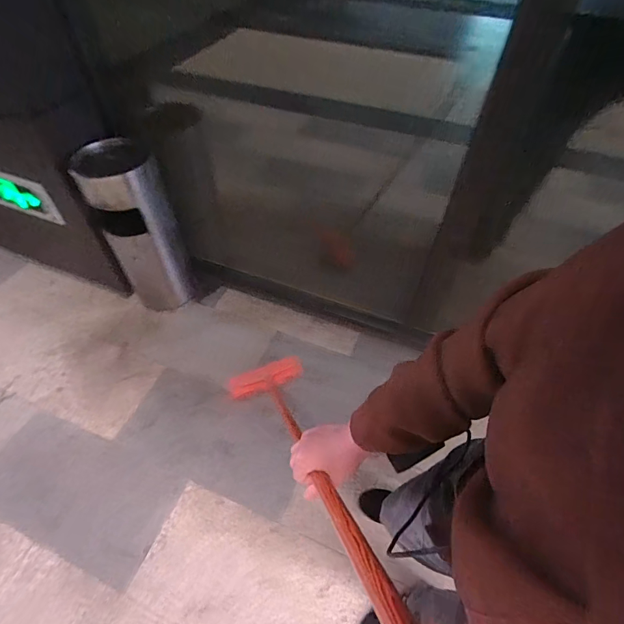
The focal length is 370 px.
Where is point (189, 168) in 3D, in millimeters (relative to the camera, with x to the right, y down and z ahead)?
(-437, -509, 1330)

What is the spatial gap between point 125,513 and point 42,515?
0.220 meters

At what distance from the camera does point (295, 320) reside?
1449mm

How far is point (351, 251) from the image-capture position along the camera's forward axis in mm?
1428

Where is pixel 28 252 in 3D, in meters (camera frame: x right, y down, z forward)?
(-1.160, -0.245, 1.531)

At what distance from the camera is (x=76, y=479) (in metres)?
1.097

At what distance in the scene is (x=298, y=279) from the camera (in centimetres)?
147.8

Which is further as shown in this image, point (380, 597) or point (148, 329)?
point (148, 329)

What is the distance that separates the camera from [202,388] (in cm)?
127.2

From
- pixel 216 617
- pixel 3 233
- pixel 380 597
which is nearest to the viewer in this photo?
pixel 380 597

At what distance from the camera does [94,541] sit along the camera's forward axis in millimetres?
1009

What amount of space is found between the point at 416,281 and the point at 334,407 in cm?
55.8

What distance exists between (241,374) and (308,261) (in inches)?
19.96

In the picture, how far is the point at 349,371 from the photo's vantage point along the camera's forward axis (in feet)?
4.308

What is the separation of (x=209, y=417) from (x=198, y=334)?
0.326 m

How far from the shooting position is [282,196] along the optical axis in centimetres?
184.0

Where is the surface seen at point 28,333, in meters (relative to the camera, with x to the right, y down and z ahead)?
(-1.068, 0.081, 1.412)

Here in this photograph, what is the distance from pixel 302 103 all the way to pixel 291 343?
1904mm

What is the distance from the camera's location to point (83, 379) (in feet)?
4.241

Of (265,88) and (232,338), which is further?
(265,88)

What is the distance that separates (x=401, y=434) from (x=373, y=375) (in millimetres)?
897

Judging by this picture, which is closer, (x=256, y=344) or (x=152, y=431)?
(x=152, y=431)

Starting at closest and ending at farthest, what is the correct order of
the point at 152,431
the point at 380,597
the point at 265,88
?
the point at 380,597
the point at 152,431
the point at 265,88
